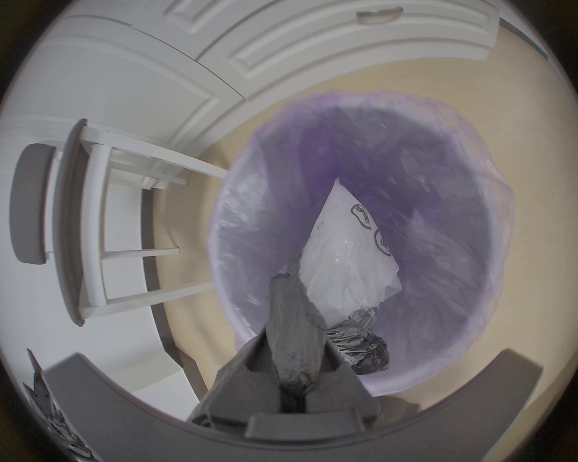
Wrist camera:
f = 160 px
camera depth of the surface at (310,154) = 12.7 cm
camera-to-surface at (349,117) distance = 9.4 cm
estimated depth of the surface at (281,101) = 39.3 cm
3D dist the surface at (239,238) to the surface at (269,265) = 4.2 cm
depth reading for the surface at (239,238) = 14.4 cm
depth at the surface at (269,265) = 15.9 cm
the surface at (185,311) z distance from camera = 66.1 cm
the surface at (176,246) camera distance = 68.0 cm
